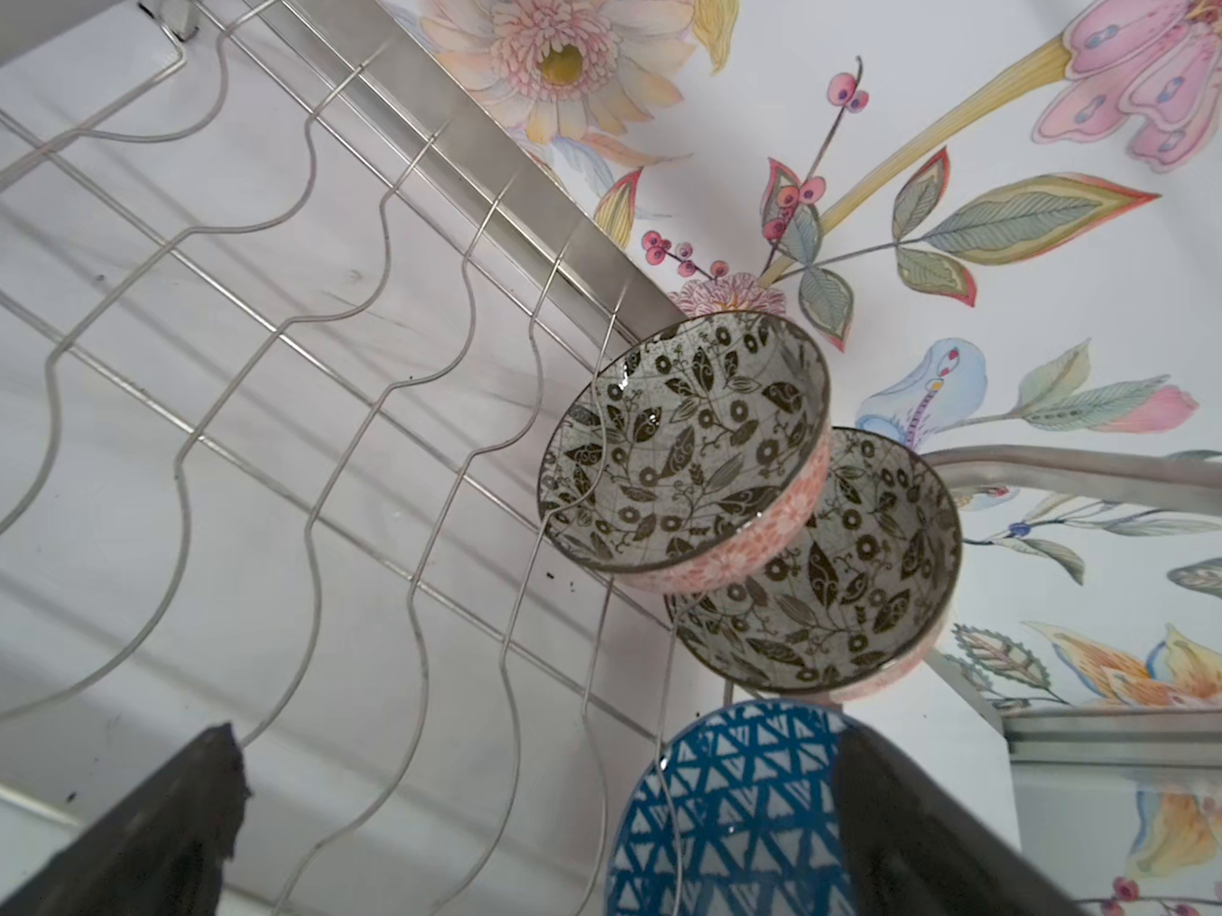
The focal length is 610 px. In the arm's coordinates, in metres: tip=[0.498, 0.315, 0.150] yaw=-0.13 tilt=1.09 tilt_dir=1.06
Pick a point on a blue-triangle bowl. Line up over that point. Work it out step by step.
Blue-triangle bowl: at (719, 838)
Going straight down, the gripper lands at: (279, 764)
Gap right in the picture ~ 0.139 m
Gap up in the picture ~ -0.023 m
Picture right, in the arm's axes = (cos(yaw), sin(yaw)) = (cos(-0.13), sin(-0.13)) = (0.992, -0.130)
Picture up, in the arm's axes = (-sin(yaw), cos(yaw)) = (0.130, 0.992)
Move = gap right * picture right + gap up * picture up = 0.139 * (0.992, -0.130) + (-0.023) * (0.130, 0.992) = (0.135, -0.041) m
New position = tip + move = (0.498, 0.315) + (0.135, -0.041) = (0.633, 0.274) m
Distance to move = sqrt(0.135**2 + (-0.041)**2) = 0.141 m
Lined up already (within 0.02 m)? 0.141 >= 0.02, so no
